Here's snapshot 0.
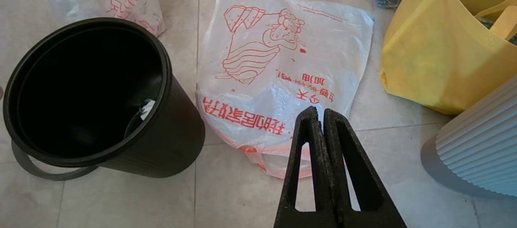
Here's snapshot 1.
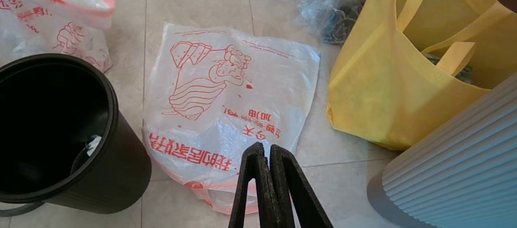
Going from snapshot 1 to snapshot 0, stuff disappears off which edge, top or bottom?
top
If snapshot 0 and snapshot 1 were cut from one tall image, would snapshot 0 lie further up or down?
down
